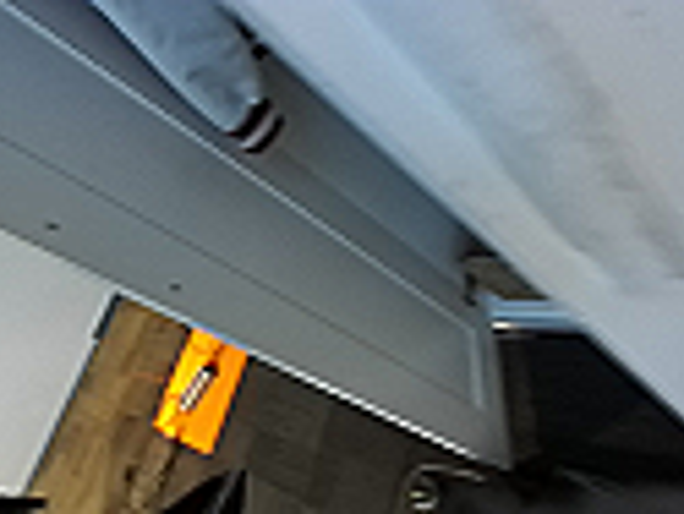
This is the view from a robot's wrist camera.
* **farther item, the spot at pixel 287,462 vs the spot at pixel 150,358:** the spot at pixel 150,358
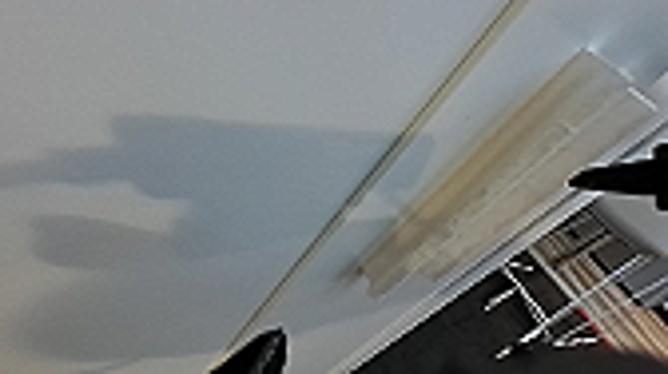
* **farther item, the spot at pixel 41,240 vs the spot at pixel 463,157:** the spot at pixel 463,157
